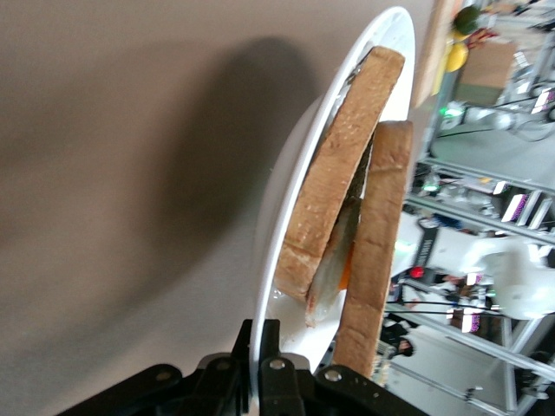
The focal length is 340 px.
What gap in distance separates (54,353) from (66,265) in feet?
0.118

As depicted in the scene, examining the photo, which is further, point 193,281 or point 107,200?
point 193,281

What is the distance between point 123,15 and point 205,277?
5.41 inches

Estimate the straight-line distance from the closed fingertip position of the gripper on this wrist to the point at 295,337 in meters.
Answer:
0.033

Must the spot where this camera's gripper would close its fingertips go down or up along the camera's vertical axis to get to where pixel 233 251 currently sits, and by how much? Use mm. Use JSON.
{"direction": "up", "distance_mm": 36}

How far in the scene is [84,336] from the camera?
0.447 ft

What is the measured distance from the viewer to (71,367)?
0.135m

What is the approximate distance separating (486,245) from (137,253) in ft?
2.770

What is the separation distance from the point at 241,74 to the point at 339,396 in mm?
150

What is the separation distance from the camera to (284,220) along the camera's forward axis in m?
0.112

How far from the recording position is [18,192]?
9.9 cm

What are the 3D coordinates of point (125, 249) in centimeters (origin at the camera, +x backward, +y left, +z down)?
(-14.0, 6.5, 1.6)

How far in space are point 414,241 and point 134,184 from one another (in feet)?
2.530

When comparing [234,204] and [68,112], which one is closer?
[68,112]

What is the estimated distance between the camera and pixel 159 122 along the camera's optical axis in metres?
0.137

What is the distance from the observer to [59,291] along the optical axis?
12.0 centimetres

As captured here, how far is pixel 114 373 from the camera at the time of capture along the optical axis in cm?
15.7

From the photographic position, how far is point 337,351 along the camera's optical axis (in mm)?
154

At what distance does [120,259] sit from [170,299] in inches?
1.76

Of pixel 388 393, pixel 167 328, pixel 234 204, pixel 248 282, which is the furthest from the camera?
pixel 248 282

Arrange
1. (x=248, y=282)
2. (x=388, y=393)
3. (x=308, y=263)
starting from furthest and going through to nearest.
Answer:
(x=248, y=282)
(x=308, y=263)
(x=388, y=393)

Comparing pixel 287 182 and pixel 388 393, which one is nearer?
pixel 388 393

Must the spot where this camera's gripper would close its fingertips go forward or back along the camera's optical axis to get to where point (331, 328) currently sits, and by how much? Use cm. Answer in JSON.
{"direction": "forward", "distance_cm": 5.6}

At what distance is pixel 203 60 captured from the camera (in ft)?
0.485

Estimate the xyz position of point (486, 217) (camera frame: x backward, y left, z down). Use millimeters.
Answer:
(-1361, -841, 21)

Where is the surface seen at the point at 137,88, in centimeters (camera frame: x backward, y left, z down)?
(-12.4, 5.3, -4.6)

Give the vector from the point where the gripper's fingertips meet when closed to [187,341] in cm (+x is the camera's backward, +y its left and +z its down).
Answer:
(-3.8, 4.6, 1.6)
